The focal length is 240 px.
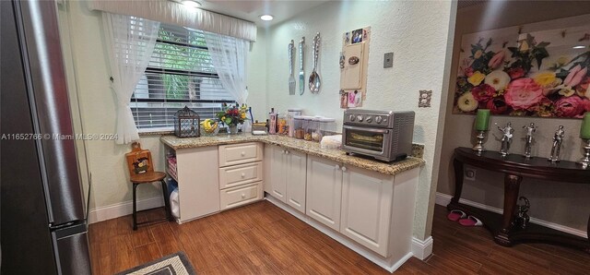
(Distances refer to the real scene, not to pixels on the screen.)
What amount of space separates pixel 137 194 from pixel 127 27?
5.61 ft

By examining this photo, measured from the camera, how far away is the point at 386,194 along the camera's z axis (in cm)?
171

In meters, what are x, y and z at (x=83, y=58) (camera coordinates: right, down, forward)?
(-1.92, -0.71, 2.19)

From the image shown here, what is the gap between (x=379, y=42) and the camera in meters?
2.11

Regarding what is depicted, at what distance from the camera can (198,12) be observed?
2631 millimetres

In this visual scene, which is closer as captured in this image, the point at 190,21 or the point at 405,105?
the point at 405,105

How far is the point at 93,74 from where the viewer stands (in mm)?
2266

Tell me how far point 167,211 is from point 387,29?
8.76 ft

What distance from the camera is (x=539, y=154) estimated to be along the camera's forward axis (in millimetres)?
2285

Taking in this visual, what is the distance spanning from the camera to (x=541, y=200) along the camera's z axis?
236 cm

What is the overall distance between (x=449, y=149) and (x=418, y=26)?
1.71 m

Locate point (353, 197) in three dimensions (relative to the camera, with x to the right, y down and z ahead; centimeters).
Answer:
(46, 47, 192)

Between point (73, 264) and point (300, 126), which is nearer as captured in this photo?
point (73, 264)

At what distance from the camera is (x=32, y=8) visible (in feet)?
1.52

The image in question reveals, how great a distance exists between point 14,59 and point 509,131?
3.19 metres

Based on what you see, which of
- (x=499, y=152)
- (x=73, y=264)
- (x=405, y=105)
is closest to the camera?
(x=73, y=264)

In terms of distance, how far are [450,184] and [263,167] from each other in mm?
2258

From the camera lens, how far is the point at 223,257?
6.31 feet

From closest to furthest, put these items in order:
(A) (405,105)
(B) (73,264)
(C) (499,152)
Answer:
(B) (73,264) < (A) (405,105) < (C) (499,152)

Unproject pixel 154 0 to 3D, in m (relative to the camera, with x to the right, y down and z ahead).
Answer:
(-1.37, -1.33, 2.35)

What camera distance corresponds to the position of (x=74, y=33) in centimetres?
211

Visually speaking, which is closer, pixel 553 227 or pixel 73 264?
pixel 73 264

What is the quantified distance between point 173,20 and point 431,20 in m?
2.38
